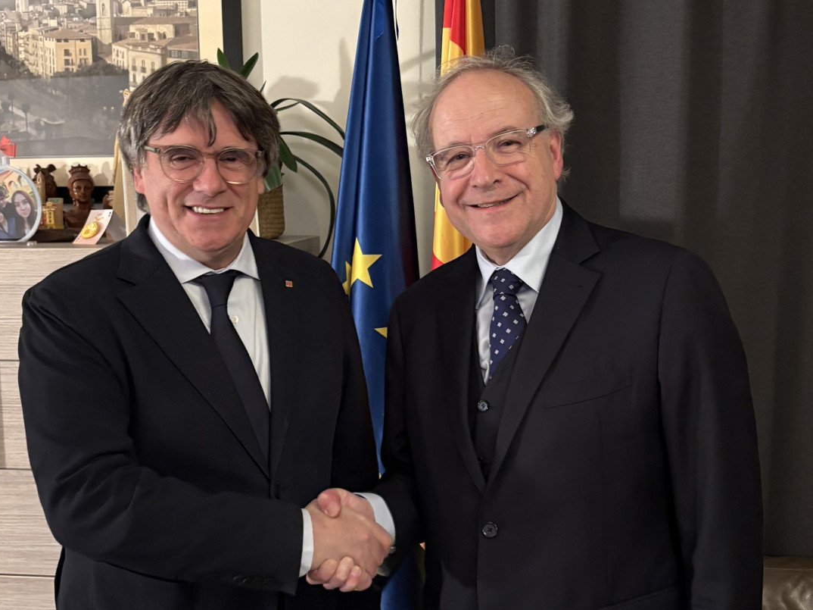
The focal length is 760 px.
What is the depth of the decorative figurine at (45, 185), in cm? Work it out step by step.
Endpoints: (44, 167), (45, 202)
True size: about 12.1 cm
Apparent size = sqrt((45 - 44)^2 + (202 - 167)^2) = 35 px
Depth = focal length * true size / apparent size = 760 * 12.1 / 35 = 262.7 cm
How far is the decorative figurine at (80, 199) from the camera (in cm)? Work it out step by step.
Endpoints: (83, 165), (76, 228)
True size: about 21.4 cm
Apparent size = sqrt((83 - 76)^2 + (228 - 165)^2) = 63 px
Depth = focal length * true size / apparent size = 760 * 21.4 / 63 = 258.2 cm
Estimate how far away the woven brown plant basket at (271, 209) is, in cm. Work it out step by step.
Endpoints: (272, 188), (276, 239)
True size: about 16.1 cm
Apparent size = sqrt((276 - 272)^2 + (239 - 188)^2) = 51 px
Depth = focal length * true size / apparent size = 760 * 16.1 / 51 = 239.9 cm
